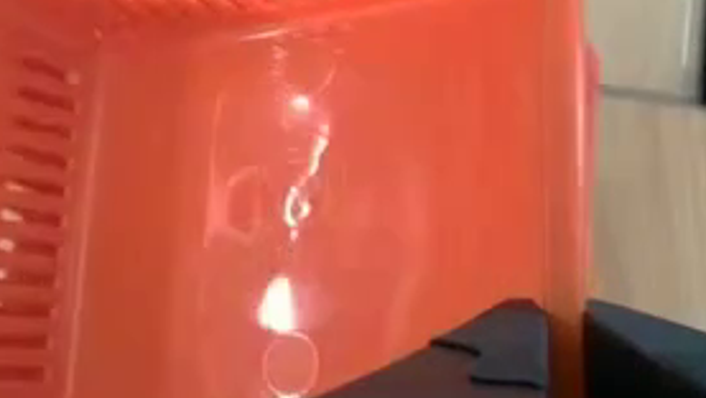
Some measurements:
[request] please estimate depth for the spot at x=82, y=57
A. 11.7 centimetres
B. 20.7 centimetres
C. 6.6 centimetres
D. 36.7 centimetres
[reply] B.
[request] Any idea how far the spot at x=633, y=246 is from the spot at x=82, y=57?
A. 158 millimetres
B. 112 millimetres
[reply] A.
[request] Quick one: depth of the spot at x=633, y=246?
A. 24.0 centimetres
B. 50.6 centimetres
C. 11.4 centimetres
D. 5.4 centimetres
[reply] A.
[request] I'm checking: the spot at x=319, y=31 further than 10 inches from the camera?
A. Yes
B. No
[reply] B.
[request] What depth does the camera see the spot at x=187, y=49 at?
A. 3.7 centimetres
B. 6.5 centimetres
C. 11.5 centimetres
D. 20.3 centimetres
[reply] D.
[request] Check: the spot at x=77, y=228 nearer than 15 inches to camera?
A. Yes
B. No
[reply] A.
